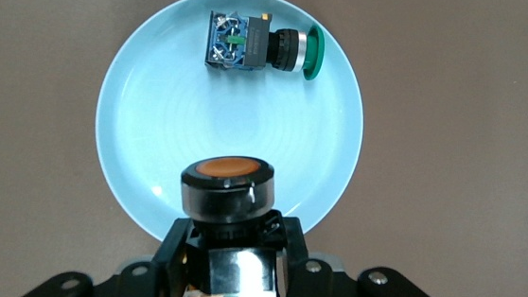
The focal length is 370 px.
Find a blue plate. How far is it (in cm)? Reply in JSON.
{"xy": [172, 112], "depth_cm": 25.4}
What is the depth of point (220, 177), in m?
0.14
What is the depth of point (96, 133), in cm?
24.5
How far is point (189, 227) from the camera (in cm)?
15.3
